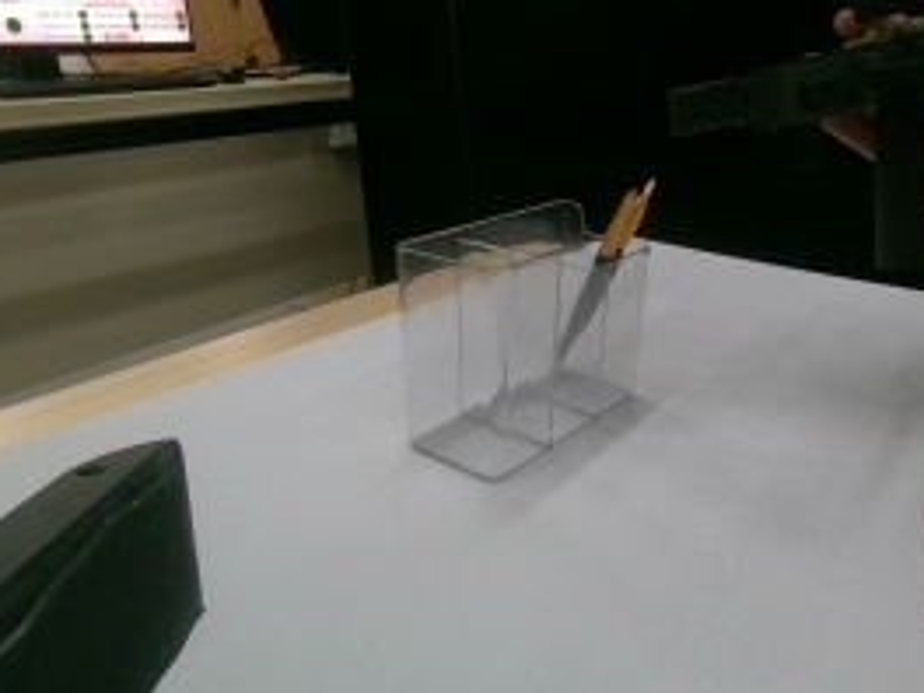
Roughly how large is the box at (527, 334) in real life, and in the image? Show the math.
True size ≈ 12.8 cm
Endpoints: (522, 213), (533, 458)
Apparent size = √((533 − 522)² + (458 − 213)²) = 245 px
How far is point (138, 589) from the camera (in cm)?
7.5
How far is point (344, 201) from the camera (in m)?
1.979
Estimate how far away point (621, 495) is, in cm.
34.0
